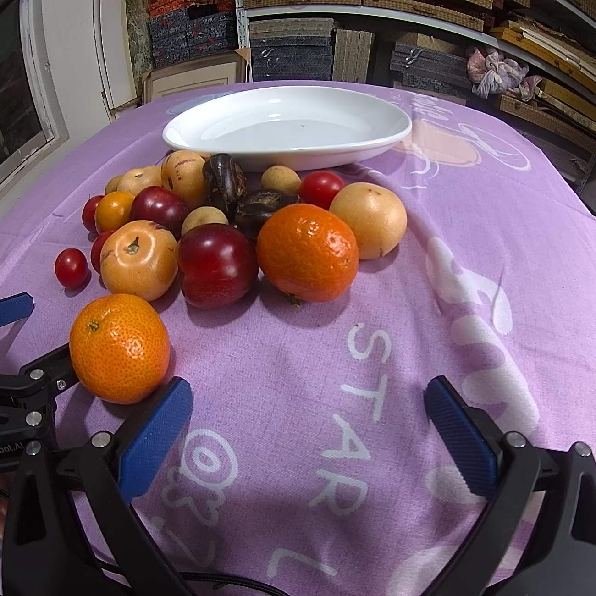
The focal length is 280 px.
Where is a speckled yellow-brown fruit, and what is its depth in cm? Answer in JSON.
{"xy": [372, 210], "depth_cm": 14.1}
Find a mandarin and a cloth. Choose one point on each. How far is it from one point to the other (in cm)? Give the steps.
Mandarin: at (306, 247), depth ≈ 11.0 cm
Cloth: at (308, 477), depth ≈ 9.4 cm
Gap across the image ≈ 9.0 cm
Depth gap = 11.0 − 9.4 = 1.6 cm
Distance = √(gap across the image² + depth gap²) = √(9.0² + 1.6²) = 9.1 cm
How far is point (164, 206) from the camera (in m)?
0.146
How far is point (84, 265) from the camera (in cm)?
14.5
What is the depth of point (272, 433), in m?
0.105
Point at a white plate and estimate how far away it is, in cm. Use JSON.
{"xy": [300, 127], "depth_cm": 27.3}
